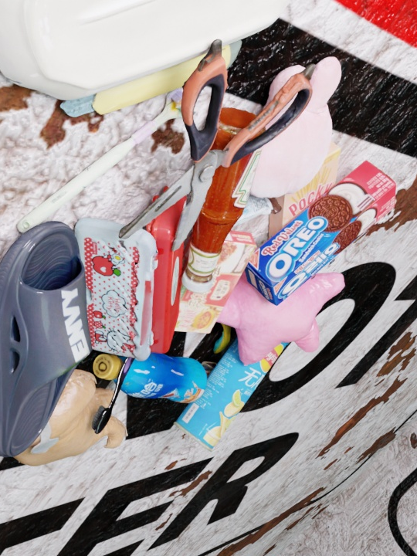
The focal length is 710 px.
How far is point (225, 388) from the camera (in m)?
1.01
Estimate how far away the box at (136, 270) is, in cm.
75.6
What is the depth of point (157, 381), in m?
0.90
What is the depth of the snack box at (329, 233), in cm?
87.5
